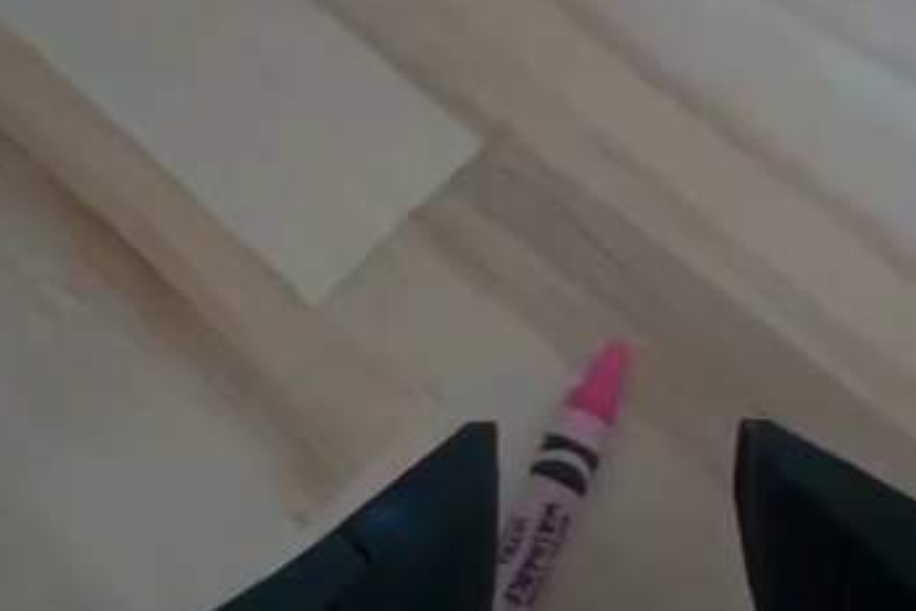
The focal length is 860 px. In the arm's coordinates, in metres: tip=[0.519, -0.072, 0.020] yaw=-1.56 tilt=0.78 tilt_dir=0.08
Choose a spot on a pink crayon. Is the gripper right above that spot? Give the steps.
Pink crayon: pixel (572, 446)
Spot straight below the gripper: (620, 485)
Gap right in the picture ≈ -0.007 m
Gap up in the picture ≈ 0.006 m
Picture right, in the arm's axes = (cos(yaw), sin(yaw)) = (cos(-1.56), sin(-1.56)) = (0.011, -1.000)
Picture up, in the arm's axes = (-sin(yaw), cos(yaw)) = (1.000, 0.011)
Move = gap right × picture right + gap up × picture up = -0.007 × (0.011, -1.000) + 0.006 × (1.000, 0.011) = (0.006, 0.007) m
Goal = tip + move = (0.519, -0.072) + (0.006, 0.007) = (0.525, -0.065) m
Distance to move = √(0.006² + 0.007²) = 0.009 m
Lined up (within 0.02 m)? 0.009 < 0.02, so yes
